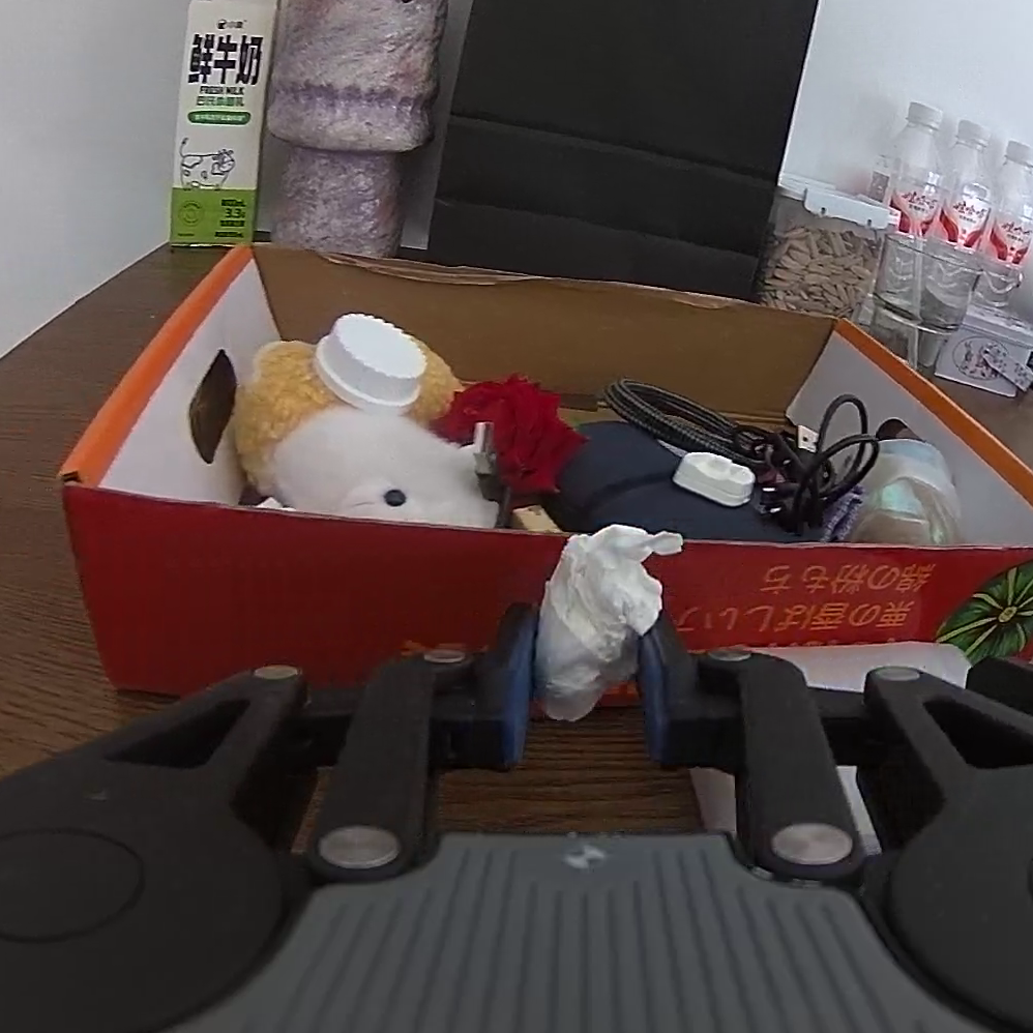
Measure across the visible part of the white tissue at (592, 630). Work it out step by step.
True span ≈ 3.7 cm
Edge pixels: (563, 719), (627, 526)
Span in pixels = √((627 - 563)² + (719 - 526)²) = 203 px
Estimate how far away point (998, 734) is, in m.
0.08
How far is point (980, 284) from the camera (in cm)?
68.4
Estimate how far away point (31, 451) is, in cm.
27.9
